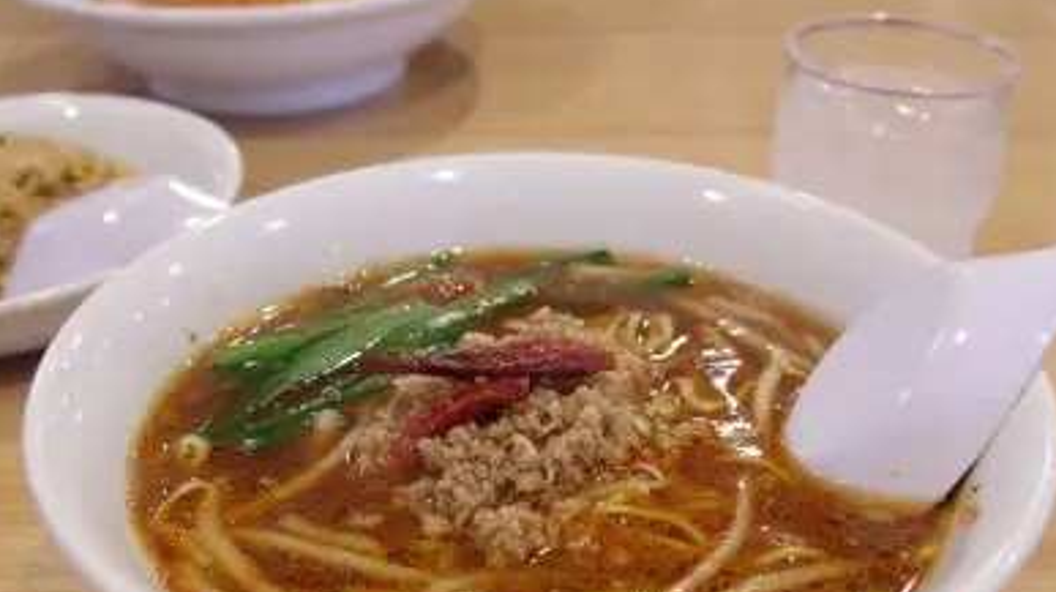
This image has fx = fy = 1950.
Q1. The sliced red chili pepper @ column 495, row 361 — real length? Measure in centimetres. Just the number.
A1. 5.6

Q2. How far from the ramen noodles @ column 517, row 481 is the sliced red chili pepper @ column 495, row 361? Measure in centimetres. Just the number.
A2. 3.4

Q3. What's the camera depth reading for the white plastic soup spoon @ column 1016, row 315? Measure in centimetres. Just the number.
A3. 38.8

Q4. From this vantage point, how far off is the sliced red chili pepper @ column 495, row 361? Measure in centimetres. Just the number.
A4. 42.5

